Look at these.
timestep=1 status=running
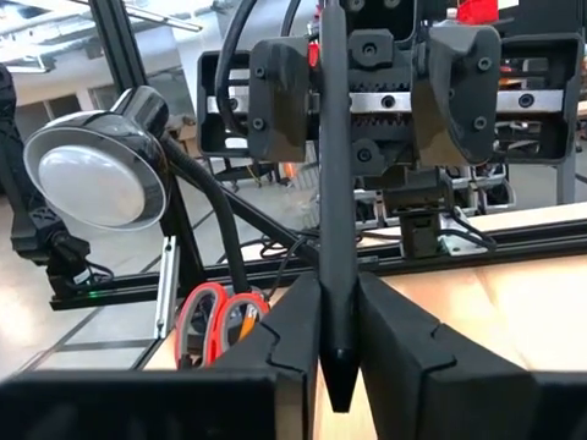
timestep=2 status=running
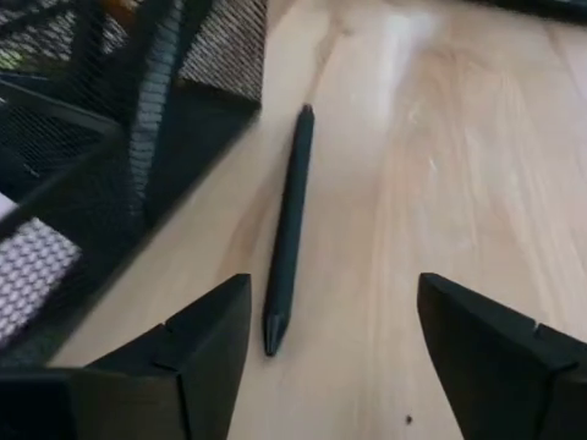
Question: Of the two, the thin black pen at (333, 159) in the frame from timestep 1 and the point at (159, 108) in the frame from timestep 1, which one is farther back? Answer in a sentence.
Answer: Out of the thin black pen at (333, 159) in the frame from timestep 1 and the point at (159, 108) in the frame from timestep 1, the one further from the camera is the point at (159, 108) in the frame from timestep 1.

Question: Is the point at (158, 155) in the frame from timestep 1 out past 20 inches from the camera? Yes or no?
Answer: No.

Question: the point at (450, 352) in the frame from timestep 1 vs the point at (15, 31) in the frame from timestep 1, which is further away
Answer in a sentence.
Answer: Out of the point at (450, 352) in the frame from timestep 1 and the point at (15, 31) in the frame from timestep 1, the one further from the camera is the point at (15, 31) in the frame from timestep 1.

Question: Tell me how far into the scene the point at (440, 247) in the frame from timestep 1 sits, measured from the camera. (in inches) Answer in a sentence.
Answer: Along the camera's viewing axis, the point at (440, 247) in the frame from timestep 1 is 22.2 inches out.

